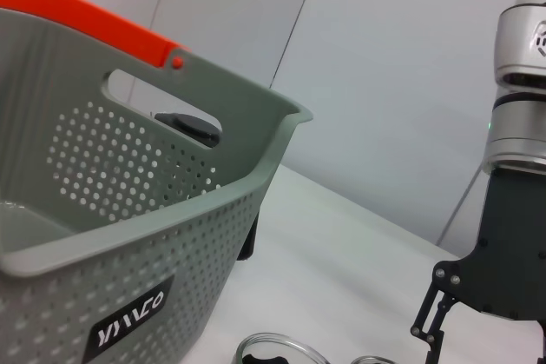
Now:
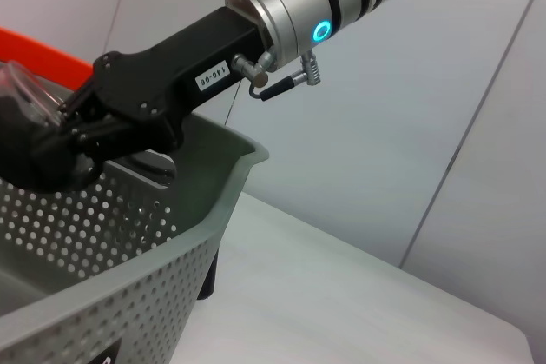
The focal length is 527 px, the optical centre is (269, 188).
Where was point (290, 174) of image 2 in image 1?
[329, 147]
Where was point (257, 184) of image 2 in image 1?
[296, 157]
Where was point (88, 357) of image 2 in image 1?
[145, 288]
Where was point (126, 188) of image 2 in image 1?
[174, 148]
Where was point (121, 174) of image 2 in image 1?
[168, 134]
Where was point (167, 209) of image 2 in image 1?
[213, 169]
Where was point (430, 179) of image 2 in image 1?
[472, 155]
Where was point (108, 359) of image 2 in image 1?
[161, 293]
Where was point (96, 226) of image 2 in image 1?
[146, 183]
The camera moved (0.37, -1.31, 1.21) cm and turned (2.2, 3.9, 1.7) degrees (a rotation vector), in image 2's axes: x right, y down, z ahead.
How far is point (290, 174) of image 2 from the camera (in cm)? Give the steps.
Same point in image 1: (329, 147)
Lens distortion: small
Without the rotation = (329, 147) rotated by (-2.2, -3.9, -1.7) degrees = (292, 166)
Shift in y = 166 - 174 = -8 px, too small to triangulate
Depth ≈ 92.0 cm
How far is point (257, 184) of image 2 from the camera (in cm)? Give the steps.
Same point in image 1: (296, 157)
Lens distortion: small
Without the rotation = (296, 157) rotated by (-2.2, -3.9, -1.7) degrees = (259, 177)
Shift in y = 177 - 184 = -7 px, too small to triangulate
Depth ≈ 94.1 cm
